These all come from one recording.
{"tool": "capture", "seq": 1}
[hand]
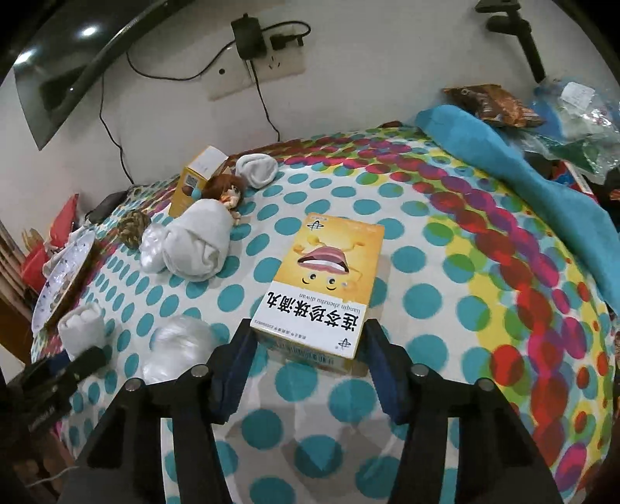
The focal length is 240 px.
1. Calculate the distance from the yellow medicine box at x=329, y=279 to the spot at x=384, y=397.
Straight line: 62 mm.
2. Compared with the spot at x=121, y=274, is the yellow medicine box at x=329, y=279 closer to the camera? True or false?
true
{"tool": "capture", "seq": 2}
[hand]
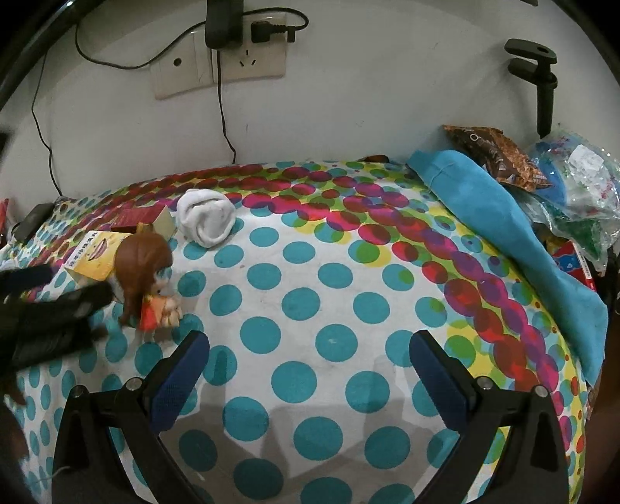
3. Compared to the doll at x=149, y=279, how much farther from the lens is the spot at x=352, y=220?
Something like 93 mm.
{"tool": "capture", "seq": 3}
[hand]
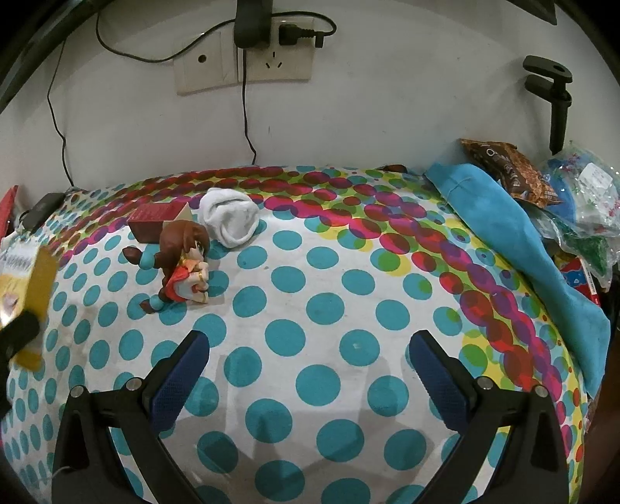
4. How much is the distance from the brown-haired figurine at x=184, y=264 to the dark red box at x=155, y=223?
75 mm or so.
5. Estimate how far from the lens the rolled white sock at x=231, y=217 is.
It's 175 mm away.
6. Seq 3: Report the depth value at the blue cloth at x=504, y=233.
The camera is 172 mm from the blue cloth at x=504, y=233.
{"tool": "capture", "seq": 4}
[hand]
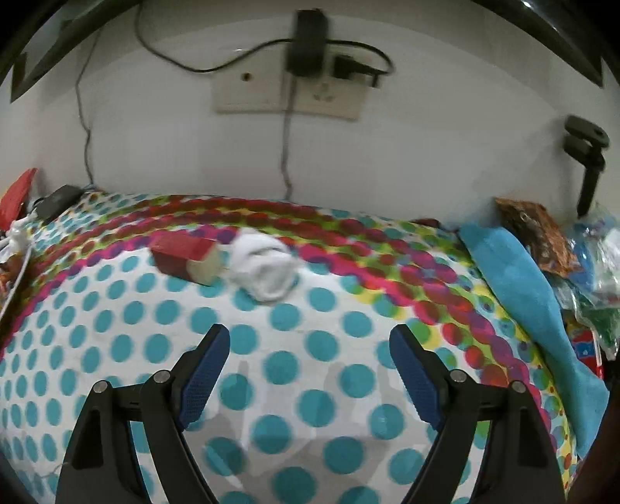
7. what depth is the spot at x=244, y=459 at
95 mm or so.
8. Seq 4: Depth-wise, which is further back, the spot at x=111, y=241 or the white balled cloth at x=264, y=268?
The spot at x=111, y=241 lies farther out.
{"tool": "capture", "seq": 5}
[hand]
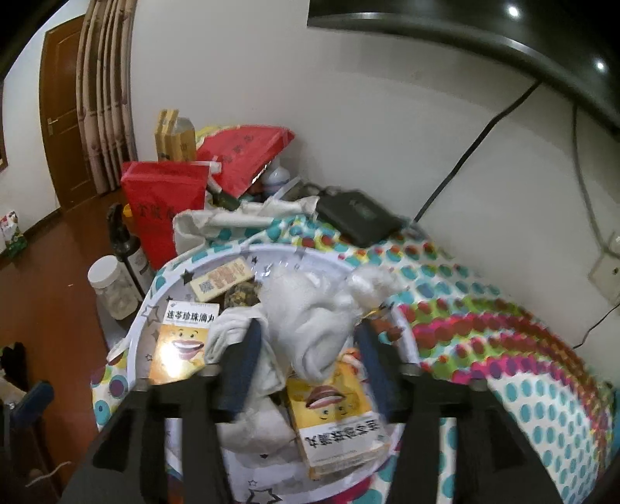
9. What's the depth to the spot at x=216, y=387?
It's roughly 71 mm from the lens.
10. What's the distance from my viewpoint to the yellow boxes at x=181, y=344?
Approximately 161 mm.
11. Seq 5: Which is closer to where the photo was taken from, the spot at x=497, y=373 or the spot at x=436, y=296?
That's the spot at x=497, y=373.
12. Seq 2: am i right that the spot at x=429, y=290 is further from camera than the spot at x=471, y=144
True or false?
false
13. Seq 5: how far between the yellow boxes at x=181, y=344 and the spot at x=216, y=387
My estimate is 114 mm.
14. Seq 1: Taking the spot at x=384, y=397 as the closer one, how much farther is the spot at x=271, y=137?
About 292 mm.
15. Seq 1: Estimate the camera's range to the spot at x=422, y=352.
112 mm from the camera.
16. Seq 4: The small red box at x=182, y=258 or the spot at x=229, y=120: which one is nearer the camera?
That would be the small red box at x=182, y=258.
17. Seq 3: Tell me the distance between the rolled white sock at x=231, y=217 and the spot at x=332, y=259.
roughly 85 mm
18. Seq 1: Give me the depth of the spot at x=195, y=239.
Roughly 162 mm from the viewpoint.
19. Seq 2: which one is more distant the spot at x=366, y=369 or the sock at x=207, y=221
Probably the sock at x=207, y=221.
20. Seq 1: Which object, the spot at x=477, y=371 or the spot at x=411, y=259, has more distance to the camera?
That would be the spot at x=411, y=259.
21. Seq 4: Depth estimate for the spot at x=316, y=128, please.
I'd say 236 mm.
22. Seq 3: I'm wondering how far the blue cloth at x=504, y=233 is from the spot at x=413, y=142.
Best guess: 173 mm.
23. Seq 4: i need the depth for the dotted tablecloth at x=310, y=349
Around 155 mm.
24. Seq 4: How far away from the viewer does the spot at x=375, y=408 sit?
Roughly 125 mm.
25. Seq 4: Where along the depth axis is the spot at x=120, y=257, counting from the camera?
About 200 mm from the camera.
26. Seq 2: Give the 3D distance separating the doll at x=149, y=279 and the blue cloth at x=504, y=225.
My estimate is 271 mm.
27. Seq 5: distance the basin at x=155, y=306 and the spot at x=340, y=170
Approximately 370 mm.
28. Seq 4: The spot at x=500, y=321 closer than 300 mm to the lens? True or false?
true
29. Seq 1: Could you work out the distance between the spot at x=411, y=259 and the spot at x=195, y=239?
Around 156 mm.
